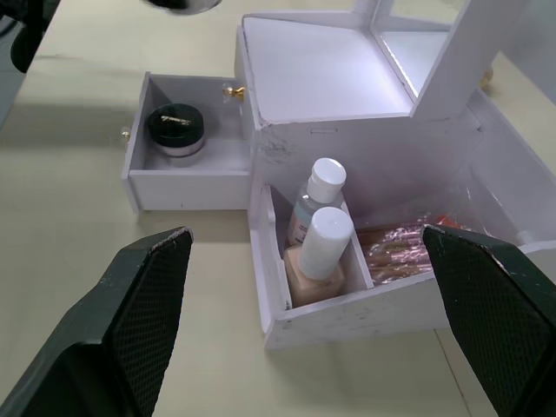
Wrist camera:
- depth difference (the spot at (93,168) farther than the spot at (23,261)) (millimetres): 66
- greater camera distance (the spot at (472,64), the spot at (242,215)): spot at (242,215)
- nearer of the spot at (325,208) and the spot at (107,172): spot at (325,208)
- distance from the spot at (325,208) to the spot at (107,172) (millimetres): 234
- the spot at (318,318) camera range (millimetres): 207
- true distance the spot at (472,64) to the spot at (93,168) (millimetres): 327
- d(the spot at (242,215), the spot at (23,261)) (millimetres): 176
